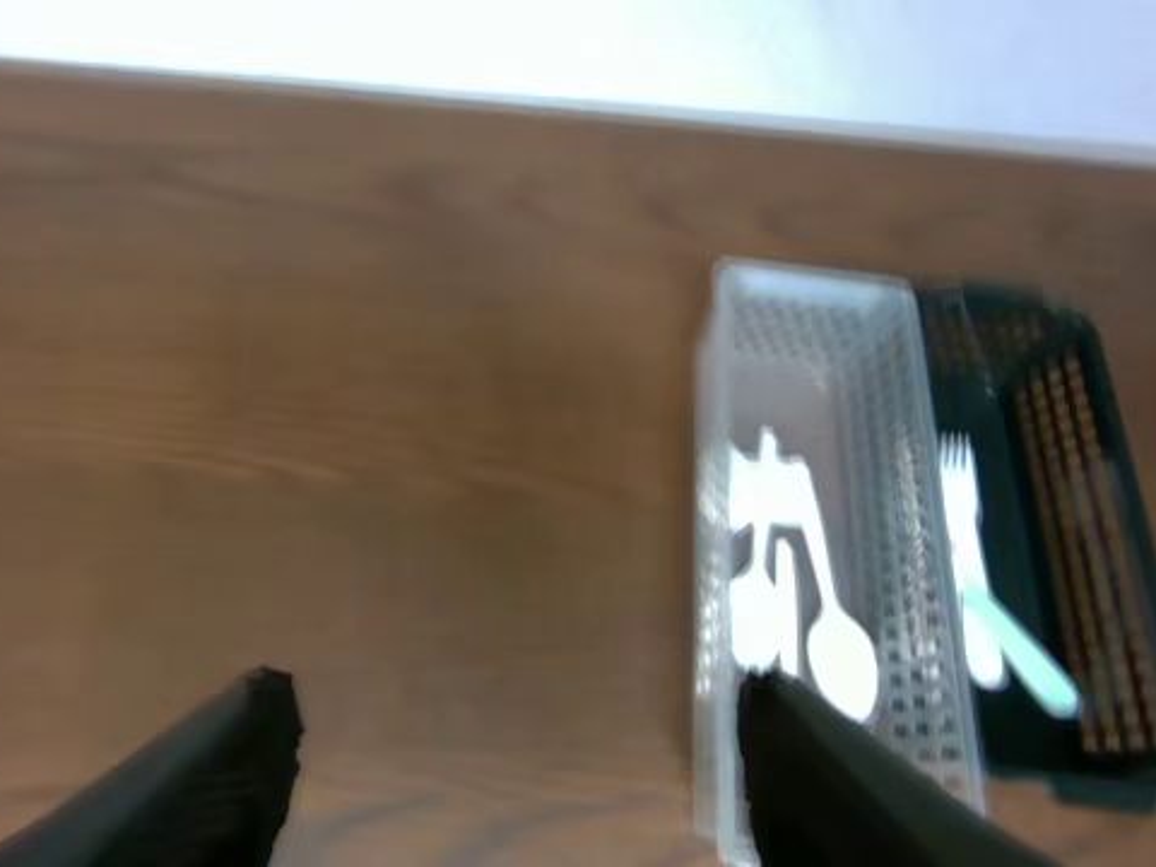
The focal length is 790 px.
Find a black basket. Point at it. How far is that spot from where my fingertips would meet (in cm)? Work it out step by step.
Where the fingertips would meet: at (501, 710), depth: about 9.5 cm
Black basket: at (1015, 350), depth: about 53.1 cm
Forward = object depth - fingertip depth = 53.1 - 9.5 = 43.6 cm
Right of the fingertips: about 34.7 cm
Down from the fingertips: about -9.1 cm
Straight-line distance = sqrt(forward^2 + right^2 + down^2) = sqrt(43.6^2 + 34.7^2 + (-9.1)^2) = 56.5 cm
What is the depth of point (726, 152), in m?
0.650
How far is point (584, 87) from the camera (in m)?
0.640
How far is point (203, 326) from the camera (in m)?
0.548
